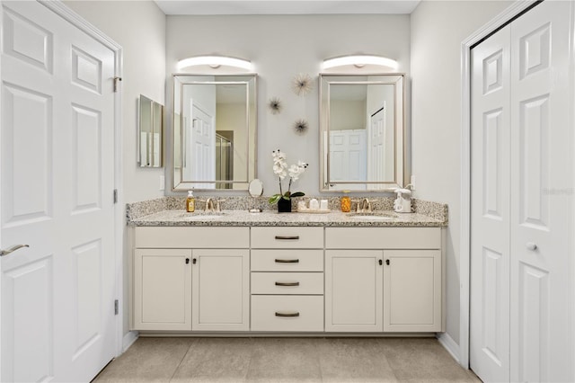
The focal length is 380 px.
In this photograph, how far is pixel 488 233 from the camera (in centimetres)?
203

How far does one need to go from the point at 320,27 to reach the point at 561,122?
2.12 meters

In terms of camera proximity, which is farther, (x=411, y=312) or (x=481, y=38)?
(x=411, y=312)

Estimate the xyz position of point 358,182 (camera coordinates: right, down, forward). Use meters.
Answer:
(0.59, -0.08, 3.13)

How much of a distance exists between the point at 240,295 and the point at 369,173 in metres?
1.43

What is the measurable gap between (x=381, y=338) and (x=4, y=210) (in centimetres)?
230

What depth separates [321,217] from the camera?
274 cm

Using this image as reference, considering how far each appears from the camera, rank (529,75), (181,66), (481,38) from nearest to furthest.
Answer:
1. (529,75)
2. (481,38)
3. (181,66)

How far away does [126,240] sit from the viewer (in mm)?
2484

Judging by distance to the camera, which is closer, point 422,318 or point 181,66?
point 422,318

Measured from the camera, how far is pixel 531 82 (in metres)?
1.65

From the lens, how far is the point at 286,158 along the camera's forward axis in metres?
3.15

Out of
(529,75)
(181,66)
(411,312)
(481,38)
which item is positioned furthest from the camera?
(181,66)

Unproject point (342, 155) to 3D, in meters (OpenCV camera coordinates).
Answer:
(0.46, -0.30, 3.13)

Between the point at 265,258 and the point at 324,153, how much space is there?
1.07 meters

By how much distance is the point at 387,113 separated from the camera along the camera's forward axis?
3.13 m

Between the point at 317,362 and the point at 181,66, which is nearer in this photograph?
the point at 317,362

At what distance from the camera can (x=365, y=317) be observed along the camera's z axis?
253 cm

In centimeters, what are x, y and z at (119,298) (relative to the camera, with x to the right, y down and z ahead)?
(-106, 68, 239)

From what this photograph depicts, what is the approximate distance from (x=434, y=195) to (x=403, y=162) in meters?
0.53

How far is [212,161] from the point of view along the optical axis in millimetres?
3146

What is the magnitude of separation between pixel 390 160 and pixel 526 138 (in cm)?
144

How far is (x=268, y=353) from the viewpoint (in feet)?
7.90
